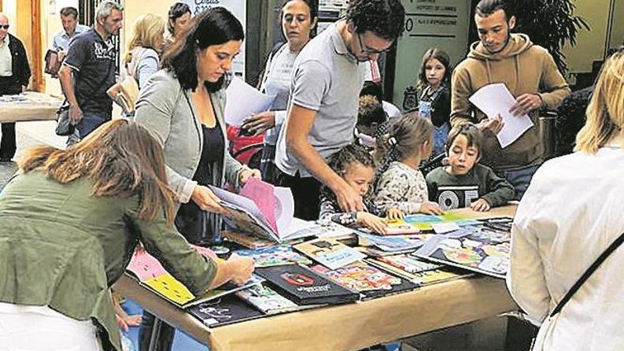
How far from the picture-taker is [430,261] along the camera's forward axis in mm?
2112

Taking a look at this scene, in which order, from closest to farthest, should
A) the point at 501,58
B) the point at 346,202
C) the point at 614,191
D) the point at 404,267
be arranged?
1. the point at 614,191
2. the point at 404,267
3. the point at 346,202
4. the point at 501,58

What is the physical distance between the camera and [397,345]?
3.17m

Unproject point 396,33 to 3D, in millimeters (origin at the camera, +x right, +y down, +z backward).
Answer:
(255, -430, -2364)

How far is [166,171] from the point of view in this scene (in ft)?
6.16

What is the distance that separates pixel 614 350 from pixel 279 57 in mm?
2393

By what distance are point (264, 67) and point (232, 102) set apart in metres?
2.03

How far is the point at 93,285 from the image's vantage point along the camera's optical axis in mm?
1574

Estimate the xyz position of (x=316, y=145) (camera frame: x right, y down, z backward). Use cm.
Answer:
(2, -10, -257)

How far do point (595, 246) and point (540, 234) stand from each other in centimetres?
12

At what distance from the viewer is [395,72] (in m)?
5.84

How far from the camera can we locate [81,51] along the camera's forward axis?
5389mm

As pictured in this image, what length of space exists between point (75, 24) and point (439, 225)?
6335 millimetres

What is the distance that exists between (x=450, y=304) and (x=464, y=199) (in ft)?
3.24

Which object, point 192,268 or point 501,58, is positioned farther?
point 501,58

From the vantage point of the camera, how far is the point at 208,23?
218 centimetres

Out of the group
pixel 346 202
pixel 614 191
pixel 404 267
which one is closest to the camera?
pixel 614 191

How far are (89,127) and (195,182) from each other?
3.62 meters

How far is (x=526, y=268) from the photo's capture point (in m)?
1.66

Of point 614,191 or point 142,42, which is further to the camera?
point 142,42

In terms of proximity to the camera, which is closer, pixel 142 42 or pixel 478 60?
pixel 478 60

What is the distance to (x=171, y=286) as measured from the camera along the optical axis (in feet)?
5.94

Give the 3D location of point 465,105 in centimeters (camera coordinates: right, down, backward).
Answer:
(65, -29, -330)
